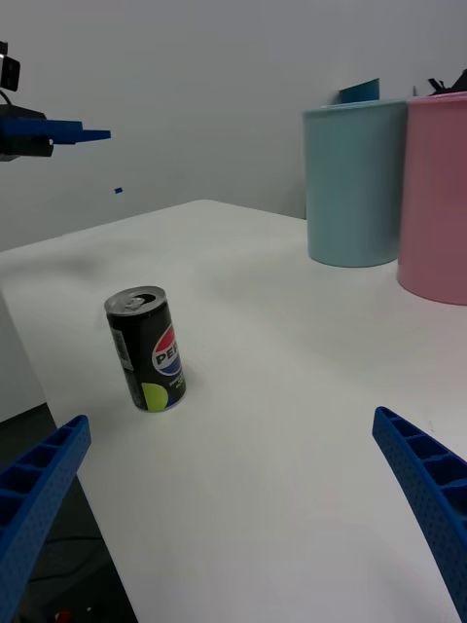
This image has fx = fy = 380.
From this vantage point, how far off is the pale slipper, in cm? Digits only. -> No pale slipper in this image
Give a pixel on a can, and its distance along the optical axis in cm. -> 148,349, 31.6 centimetres
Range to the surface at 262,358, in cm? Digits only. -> 40.3
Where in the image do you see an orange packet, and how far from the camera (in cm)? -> Orange packet not found
